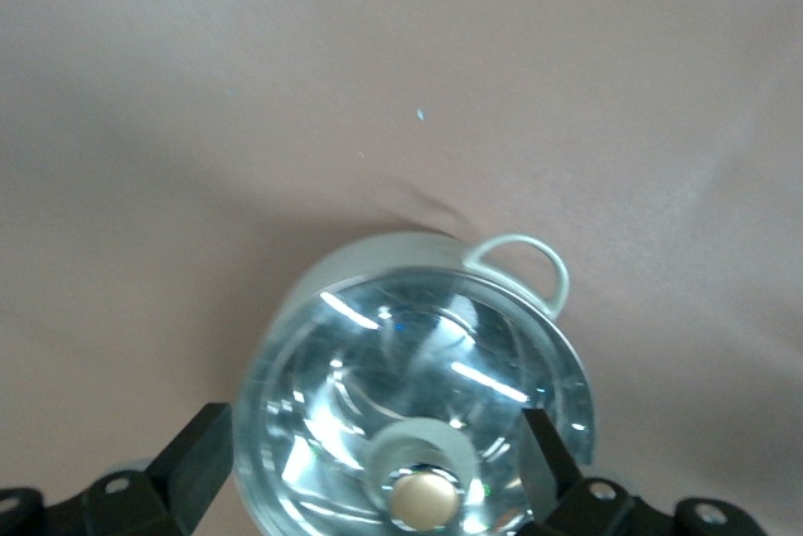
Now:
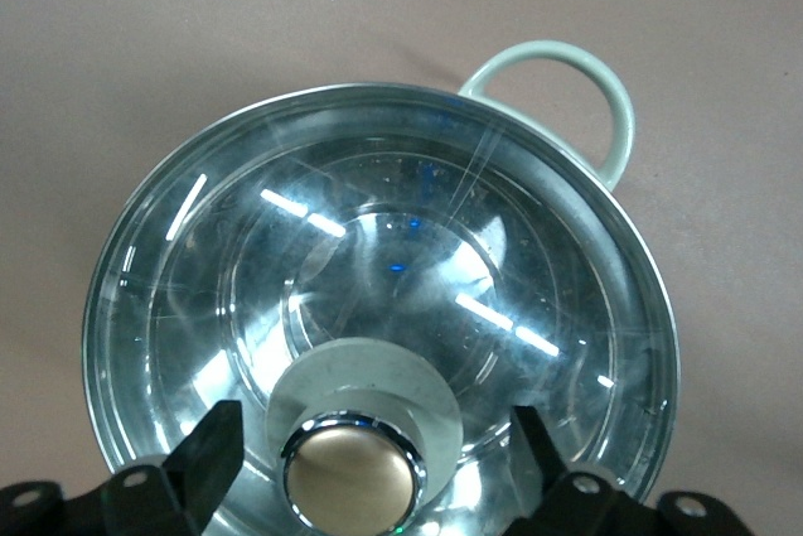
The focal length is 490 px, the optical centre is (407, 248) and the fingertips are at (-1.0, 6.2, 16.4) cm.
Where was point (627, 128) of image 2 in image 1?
[564, 279]
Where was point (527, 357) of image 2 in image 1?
[503, 403]
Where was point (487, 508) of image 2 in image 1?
[489, 502]
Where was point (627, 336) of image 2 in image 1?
[565, 386]
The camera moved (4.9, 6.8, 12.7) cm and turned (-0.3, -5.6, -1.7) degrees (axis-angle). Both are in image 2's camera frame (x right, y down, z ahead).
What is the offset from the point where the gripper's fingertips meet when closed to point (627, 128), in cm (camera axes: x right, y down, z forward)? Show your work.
Same point in image 1: (564, 279)
Lens distortion: small
Corrected for the turn = (564, 279) rotated by (0.3, 5.6, 1.7) degrees = (618, 283)
Parallax in y = 283 - 128 = 155 px
Pixels from centre = 283 - 248 = 35 px
Depth = (focal length * move down - pixels from centre * move ahead) / parallax = (490 * 6.8 - 35 * 12.7) / 155 = (3332 - 444.5) / 155 = 2887.5 / 155 = 18.6 cm
Right of the camera = (x - centre x) * depth / focal length = (627 - 407) * 18.6 / 490 = 8.4 cm
Down from the camera = (y - centre y) * depth / focal length = (128 - 248) * 18.6 / 490 = -4.6 cm
From the fingertips = (right, down, depth) - fingertips = (8.4, -4.6, 18.6) - (-1.0, 6.2, 16.4) = (9.4, -10.8, 2.2) cm
Would the fingertips close on that exact spot? no
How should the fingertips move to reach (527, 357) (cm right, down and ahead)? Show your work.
Same point in image 1: (503, 403)
Lens distortion: small
Corrected for the turn = (503, 403) rotated by (0.3, 5.6, 1.7) degrees = (549, 407)
Parallax in y = 407 - 357 = 50 px
Pixels from centre = 407 - 248 = 159 px
Depth = (focal length * move down - pixels from centre * move ahead) / parallax = (490 * 6.8 - 159 * 12.7) / 50 = (3332 - 2019.3) / 50 = 1312.7 / 50 = 26.3 cm
Right of the camera = (x - centre x) * depth / focal length = (527 - 407) * 26.3 / 490 = 6.4 cm
Down from the camera = (y - centre y) * depth / focal length = (357 - 248) * 26.3 / 490 = 5.9 cm
From the fingertips = (right, down, depth) - fingertips = (6.4, 5.9, 26.3) - (-1.0, 6.2, 16.4) = (7.4, -0.3, 9.9) cm
Would the fingertips close on that exact spot? no
